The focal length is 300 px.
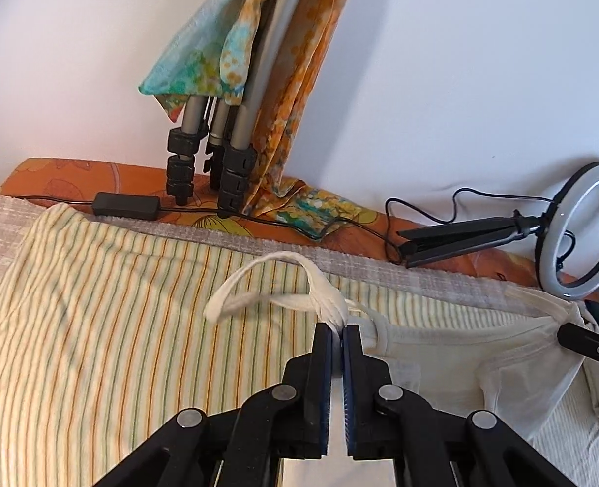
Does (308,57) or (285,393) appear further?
(308,57)

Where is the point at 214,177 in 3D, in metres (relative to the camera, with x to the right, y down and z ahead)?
(-0.085, -0.066, 0.288)

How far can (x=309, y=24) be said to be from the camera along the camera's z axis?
0.180m

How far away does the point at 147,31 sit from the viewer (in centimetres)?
20.1

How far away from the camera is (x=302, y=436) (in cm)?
6.2

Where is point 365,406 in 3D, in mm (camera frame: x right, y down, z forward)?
(16, 43, 70)

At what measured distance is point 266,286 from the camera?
0.235 meters

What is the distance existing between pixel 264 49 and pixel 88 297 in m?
0.214

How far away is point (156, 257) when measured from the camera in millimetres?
221

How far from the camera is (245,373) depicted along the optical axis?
18.4 cm

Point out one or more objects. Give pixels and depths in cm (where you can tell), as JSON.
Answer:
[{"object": "striped sheet", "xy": [87, 339], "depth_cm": 16.2}, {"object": "folded tripod", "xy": [216, 152], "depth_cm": 26.5}, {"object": "patterned cloth", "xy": [216, 53], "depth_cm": 17.2}, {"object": "ring light", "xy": [584, 240]}]

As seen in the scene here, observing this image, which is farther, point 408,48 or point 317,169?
point 317,169

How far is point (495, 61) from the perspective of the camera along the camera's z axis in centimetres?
21.4

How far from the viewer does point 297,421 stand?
0.068 meters

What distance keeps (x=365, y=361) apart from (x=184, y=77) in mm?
206

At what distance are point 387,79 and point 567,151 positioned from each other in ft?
0.905

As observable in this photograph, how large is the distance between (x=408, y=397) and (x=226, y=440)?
4.9 centimetres

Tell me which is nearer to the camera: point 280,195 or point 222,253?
point 222,253
